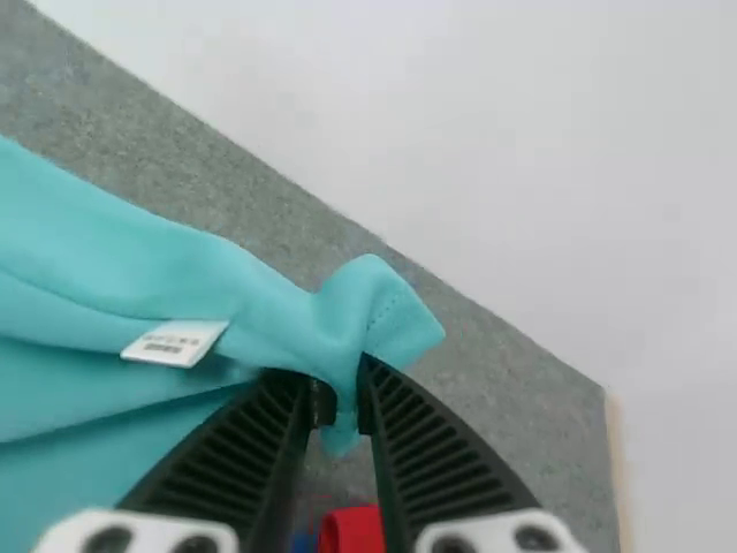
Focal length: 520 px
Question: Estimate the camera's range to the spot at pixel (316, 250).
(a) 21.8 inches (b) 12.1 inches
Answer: a

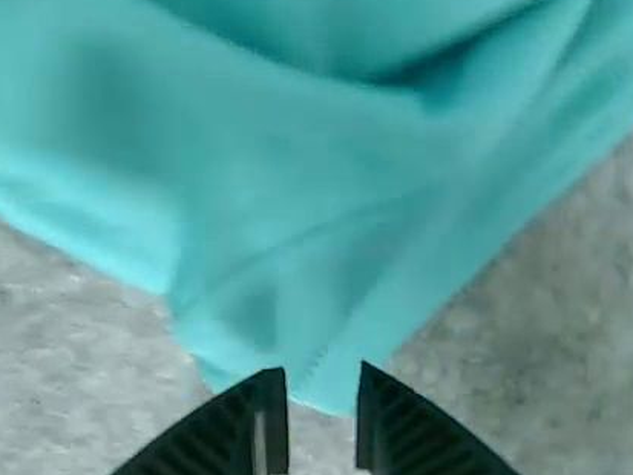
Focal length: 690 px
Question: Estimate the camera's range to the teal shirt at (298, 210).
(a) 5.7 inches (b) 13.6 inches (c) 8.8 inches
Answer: a

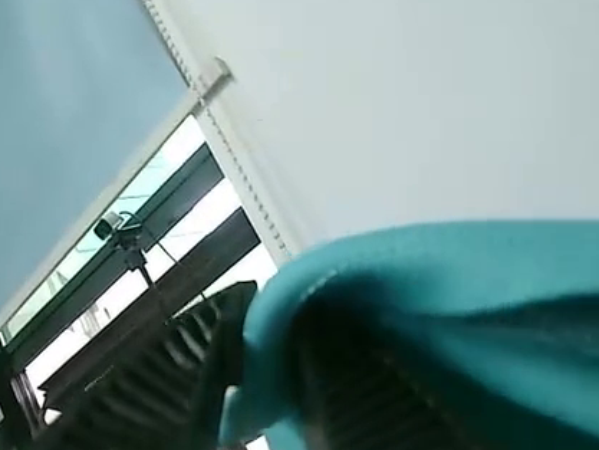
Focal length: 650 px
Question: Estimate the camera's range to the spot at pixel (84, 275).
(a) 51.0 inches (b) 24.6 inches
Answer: a

